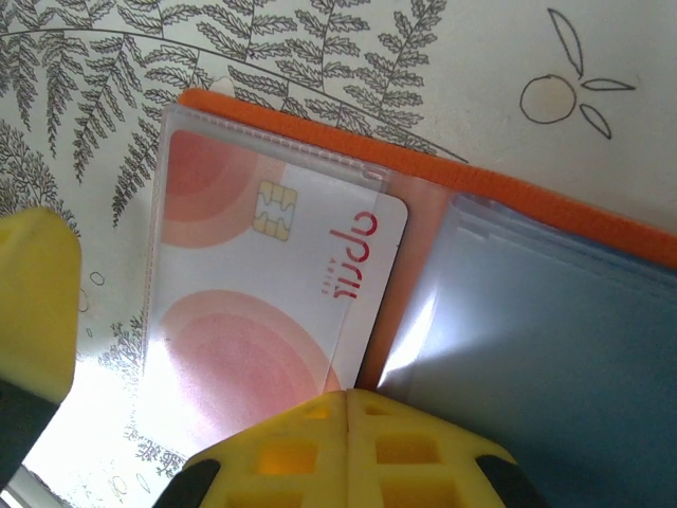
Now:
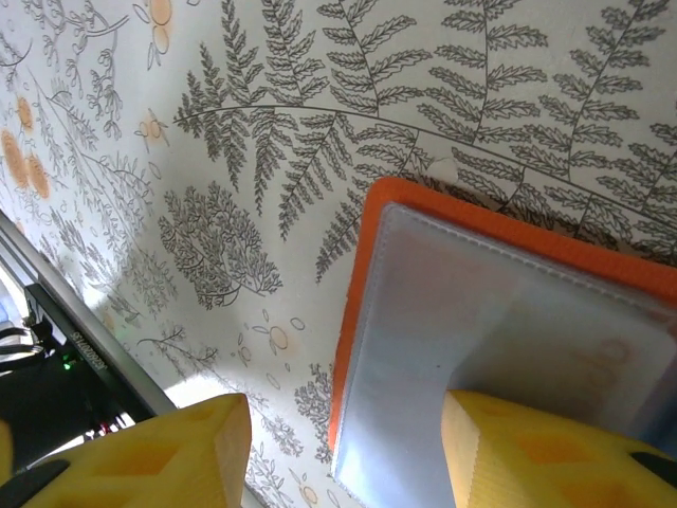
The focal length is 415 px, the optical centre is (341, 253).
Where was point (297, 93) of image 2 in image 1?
[86, 14]
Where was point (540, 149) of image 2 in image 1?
[299, 63]
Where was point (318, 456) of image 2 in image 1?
[127, 434]
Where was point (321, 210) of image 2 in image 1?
[114, 143]
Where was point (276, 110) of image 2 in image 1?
[66, 34]
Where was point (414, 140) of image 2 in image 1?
[195, 60]
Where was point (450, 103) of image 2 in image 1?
[224, 20]
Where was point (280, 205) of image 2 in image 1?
[74, 143]
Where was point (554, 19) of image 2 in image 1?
out of view
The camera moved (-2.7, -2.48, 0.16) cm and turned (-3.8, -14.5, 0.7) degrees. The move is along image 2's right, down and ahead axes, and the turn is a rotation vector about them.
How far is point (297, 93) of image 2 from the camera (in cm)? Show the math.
In image 1: (86, 14)
Lens distortion: small
Without the rotation = (86, 14) rotated by (3.8, 14.5, -0.7) degrees = (204, 8)
Parallax in x = 204 - 297 = -93 px
Pixels from centre = 204 - 341 = -137 px
Depth = (focal length · move right - pixels from centre · move ahead) / parallax = (415 · (-2.7) - (-137) · 0.16) / (-93) = (-1120.5 - (-21.92)) / (-93) = -1098.58 / (-93) = 11.8 cm
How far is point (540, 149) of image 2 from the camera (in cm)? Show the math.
In image 1: (299, 63)
Lens distortion: small
Without the rotation = (299, 63) rotated by (3.8, 14.5, -0.7) degrees = (402, 27)
Parallax in x = 402 - 540 = -138 px
Pixels from centre = 402 - 341 = 61 px
Depth = (focal length · move right - pixels from centre · move ahead) / parallax = (415 · (-2.7) - 61 · 0.16) / (-138) = (-1120.5 - 9.76) / (-138) = -1130.26 / (-138) = 8.2 cm
